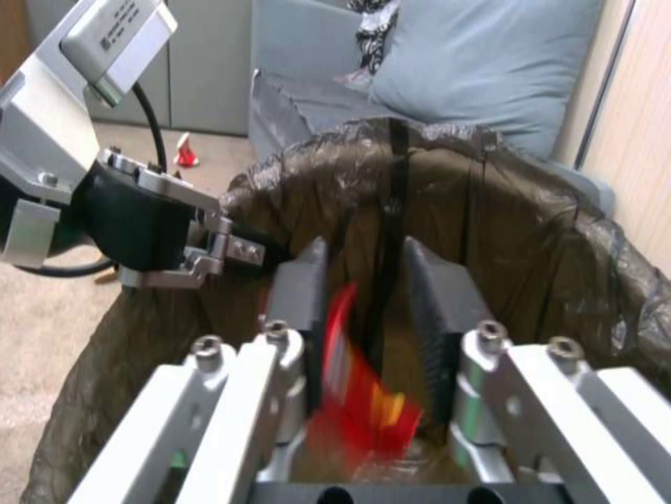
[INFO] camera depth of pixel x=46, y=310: 23.3 inches
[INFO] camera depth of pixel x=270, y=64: 63.5 inches
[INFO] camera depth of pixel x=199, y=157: 57.6 inches
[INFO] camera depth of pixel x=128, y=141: 57.3 inches
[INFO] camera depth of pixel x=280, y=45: 63.2 inches
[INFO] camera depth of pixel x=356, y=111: 41.1 inches
